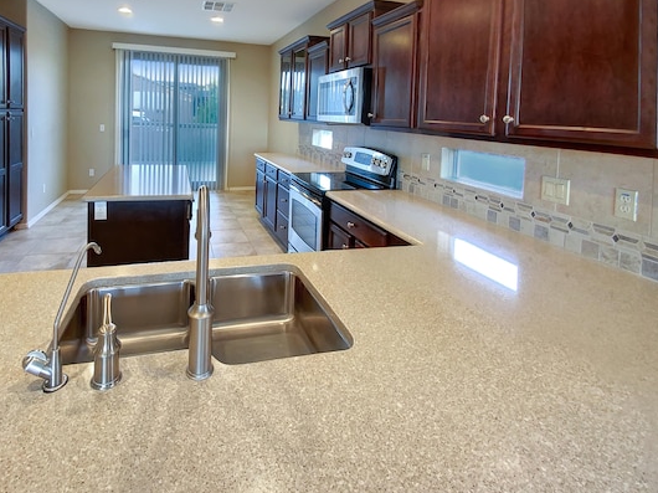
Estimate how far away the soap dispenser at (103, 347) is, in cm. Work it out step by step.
Endpoints: (111, 294), (99, 390)
Physical size: about 17.7 cm
Apparent size = sqrt((111 - 99)^2 + (390 - 294)^2) = 97 px
Focal length: about 460 px
Distance = focal length * physical size / apparent size = 460 * 17.7 / 97 = 83.9 cm
